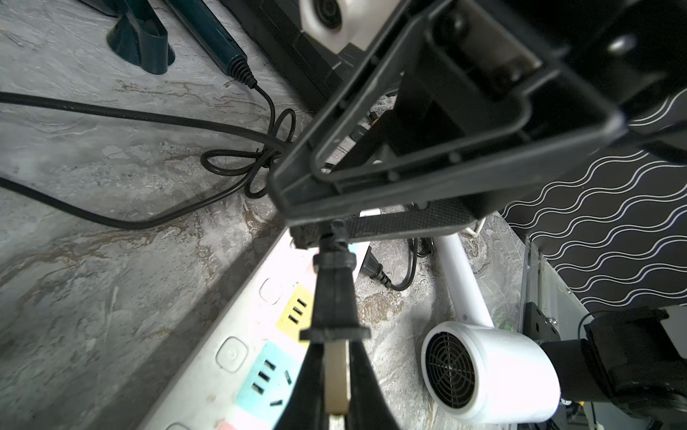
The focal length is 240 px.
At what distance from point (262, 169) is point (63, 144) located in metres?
0.143

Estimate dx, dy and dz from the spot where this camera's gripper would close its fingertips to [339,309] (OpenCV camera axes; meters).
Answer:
(0.000, -0.018, -0.018)

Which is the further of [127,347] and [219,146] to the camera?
[219,146]

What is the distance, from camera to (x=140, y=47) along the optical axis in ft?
0.727

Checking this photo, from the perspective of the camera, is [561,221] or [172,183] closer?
[172,183]

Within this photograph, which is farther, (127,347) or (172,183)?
(172,183)

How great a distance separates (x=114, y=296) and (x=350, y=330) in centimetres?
16.3

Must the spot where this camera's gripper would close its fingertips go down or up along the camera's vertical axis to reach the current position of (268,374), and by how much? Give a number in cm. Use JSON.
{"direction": "down", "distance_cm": 4.9}

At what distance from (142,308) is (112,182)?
0.296 ft

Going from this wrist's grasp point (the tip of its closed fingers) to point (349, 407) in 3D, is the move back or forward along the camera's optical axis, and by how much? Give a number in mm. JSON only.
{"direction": "back", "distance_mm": 34}

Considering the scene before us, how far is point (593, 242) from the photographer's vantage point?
49.4cm

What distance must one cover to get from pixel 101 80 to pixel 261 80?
161 mm

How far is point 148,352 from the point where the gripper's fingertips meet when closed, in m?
0.132

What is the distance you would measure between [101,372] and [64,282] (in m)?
0.054

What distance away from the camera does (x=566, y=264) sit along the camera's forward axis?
21.14 inches

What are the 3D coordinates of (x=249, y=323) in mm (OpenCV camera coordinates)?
(-57, 72, 156)

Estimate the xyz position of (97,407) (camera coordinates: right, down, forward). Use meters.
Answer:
(-0.128, 0.102, 0.127)

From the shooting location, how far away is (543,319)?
0.398 metres

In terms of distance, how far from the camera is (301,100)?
34.5 cm

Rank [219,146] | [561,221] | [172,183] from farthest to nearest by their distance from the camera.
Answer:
[561,221] > [219,146] > [172,183]

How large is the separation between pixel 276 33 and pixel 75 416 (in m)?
0.365

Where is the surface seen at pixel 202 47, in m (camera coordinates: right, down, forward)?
(-0.162, -0.175, 0.288)

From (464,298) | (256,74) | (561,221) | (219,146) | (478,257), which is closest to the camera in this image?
(219,146)

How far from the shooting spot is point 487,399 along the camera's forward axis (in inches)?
7.47

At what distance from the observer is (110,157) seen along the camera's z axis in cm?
18.3

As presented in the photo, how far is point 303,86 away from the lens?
323mm

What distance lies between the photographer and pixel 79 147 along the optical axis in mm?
176
